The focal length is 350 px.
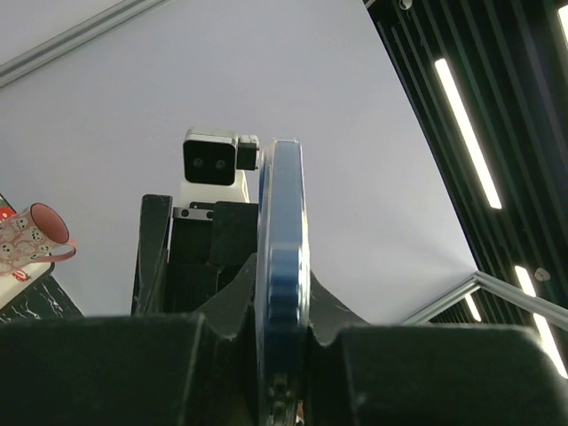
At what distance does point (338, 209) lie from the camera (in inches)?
35.60

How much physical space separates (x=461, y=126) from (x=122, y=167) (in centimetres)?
243.7

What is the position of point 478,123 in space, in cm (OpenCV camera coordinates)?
(132.8, -63.5, 235.6)

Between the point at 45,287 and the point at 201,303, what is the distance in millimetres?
627

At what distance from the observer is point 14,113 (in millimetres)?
751

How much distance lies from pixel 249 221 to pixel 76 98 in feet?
2.322

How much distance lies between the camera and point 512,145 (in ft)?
7.125

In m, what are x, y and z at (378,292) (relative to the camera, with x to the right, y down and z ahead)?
(0.261, 0.213, 0.967)

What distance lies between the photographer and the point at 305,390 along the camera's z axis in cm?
7.9

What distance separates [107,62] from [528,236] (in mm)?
2797

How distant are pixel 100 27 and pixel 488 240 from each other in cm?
317.6

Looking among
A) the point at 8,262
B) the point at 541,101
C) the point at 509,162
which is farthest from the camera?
the point at 509,162

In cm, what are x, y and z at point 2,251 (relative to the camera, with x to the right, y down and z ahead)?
(-48.2, 6.0, 58.3)

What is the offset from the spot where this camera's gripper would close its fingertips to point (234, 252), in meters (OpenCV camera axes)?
(-0.038, 0.009, 0.123)

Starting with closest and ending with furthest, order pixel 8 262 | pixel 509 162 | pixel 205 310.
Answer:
pixel 205 310
pixel 8 262
pixel 509 162

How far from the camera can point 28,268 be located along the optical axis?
0.678 meters

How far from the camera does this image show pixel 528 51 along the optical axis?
1.753 meters

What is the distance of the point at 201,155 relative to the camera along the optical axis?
0.907ft

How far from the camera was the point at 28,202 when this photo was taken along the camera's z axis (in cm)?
78.4

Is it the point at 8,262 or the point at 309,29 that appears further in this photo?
the point at 309,29

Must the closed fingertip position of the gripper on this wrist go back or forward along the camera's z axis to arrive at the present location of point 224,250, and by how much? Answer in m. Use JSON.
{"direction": "forward", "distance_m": 0.122}

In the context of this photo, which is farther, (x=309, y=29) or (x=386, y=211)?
(x=386, y=211)

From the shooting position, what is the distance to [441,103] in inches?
101.70

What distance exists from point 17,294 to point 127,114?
0.428 metres

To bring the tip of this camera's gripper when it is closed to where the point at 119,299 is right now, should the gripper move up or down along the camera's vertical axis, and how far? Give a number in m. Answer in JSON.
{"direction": "down", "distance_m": 0.188}

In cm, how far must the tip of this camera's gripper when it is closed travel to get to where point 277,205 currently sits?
6.4
